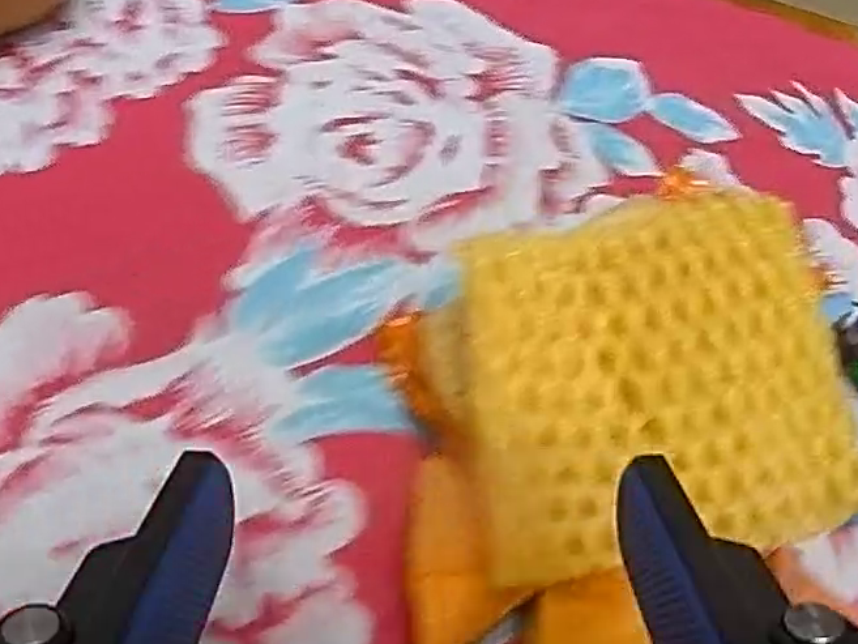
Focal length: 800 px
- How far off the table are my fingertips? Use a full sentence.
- The fingertips are 5.2 centimeters off the table.
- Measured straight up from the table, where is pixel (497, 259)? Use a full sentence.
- Relative to the table, the height of pixel (497, 259) is 4.7 centimeters.
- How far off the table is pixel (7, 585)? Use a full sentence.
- Pixel (7, 585) is 0.0 centimeters above the table.
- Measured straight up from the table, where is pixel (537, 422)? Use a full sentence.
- Pixel (537, 422) is 3.9 centimeters above the table.
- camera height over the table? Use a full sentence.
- The camera is 17.4 centimeters above the table.
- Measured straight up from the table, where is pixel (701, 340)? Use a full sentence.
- Pixel (701, 340) is 5.4 centimeters above the table.
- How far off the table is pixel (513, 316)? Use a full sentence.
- Relative to the table, the height of pixel (513, 316) is 4.5 centimeters.
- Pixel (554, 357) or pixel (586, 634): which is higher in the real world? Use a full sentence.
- Of pixel (554, 357) and pixel (586, 634), pixel (554, 357) is higher.
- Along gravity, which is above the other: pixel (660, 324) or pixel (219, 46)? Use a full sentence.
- The one that's higher is pixel (660, 324).
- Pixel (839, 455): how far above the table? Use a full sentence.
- Relative to the table, the height of pixel (839, 455) is 5.1 centimeters.
